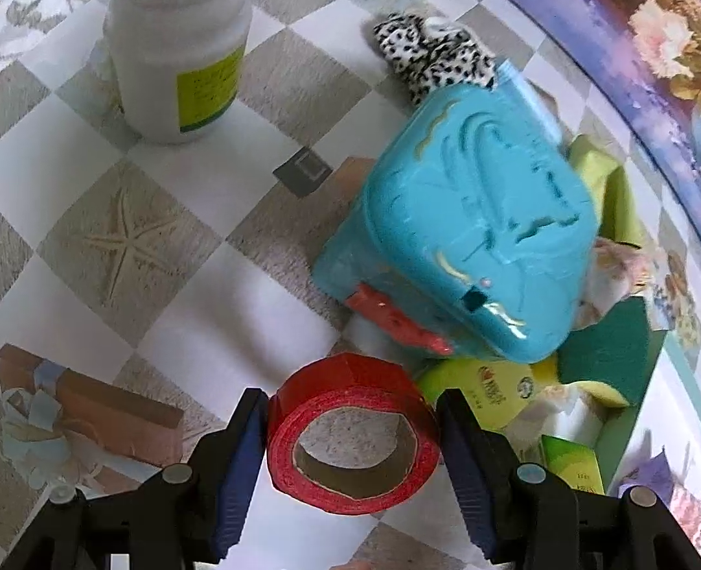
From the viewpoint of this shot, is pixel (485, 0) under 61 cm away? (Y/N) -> Y
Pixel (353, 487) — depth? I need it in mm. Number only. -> 120
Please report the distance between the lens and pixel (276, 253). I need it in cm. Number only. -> 17.6
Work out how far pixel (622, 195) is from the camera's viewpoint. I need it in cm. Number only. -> 20.7
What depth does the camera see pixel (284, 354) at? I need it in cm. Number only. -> 16.9
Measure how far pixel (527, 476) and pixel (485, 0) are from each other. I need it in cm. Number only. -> 38.4
